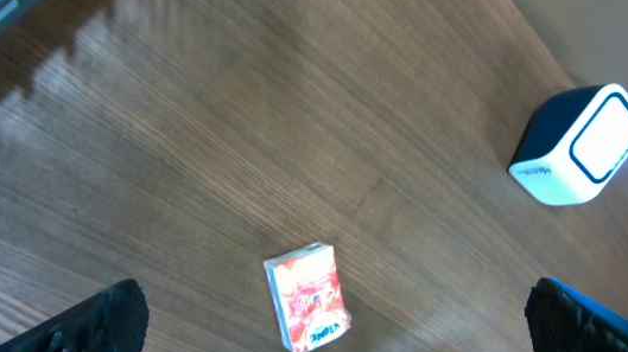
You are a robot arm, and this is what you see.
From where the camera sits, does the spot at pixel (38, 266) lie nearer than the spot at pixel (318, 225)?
Yes.
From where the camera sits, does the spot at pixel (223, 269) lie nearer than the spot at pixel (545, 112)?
Yes.
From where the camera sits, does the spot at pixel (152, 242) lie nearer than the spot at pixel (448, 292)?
Yes.
